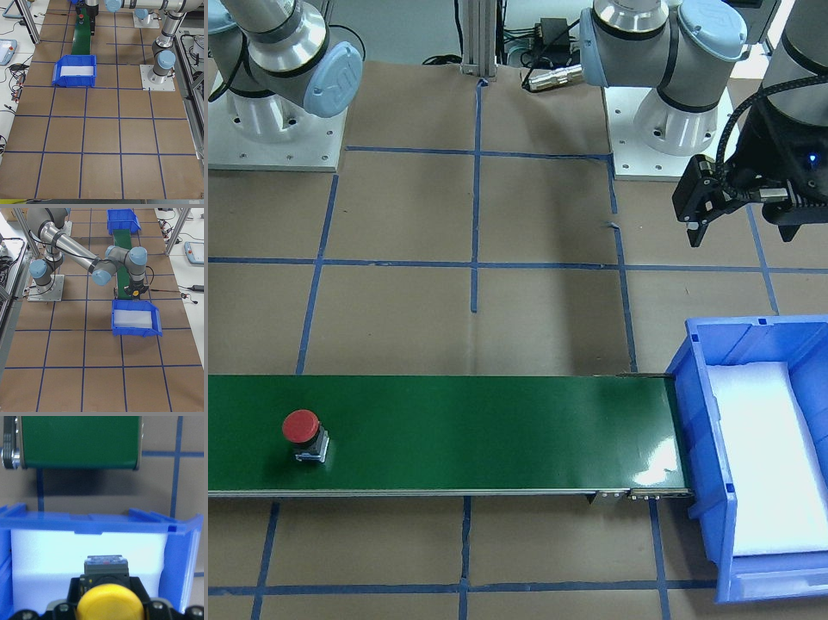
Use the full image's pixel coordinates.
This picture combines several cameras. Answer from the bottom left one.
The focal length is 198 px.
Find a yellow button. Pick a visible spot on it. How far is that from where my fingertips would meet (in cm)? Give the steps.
Where the fingertips would meet: at (104, 589), depth ≈ 16.0 cm
Yellow button: at (108, 602), depth ≈ 11.9 cm
Ahead = object depth - fingertip depth = 11.9 - 16.0 = -4.1 cm
Right of the fingertips ≈ -0.1 cm
Down from the fingertips ≈ -0.7 cm
Straight-line distance = √(ahead² + right² + down²) = √((-4.1)² + (-0.1)² + (-0.7)²) = 4.2 cm
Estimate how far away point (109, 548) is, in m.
0.332
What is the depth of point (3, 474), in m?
0.317
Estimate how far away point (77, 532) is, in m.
0.208
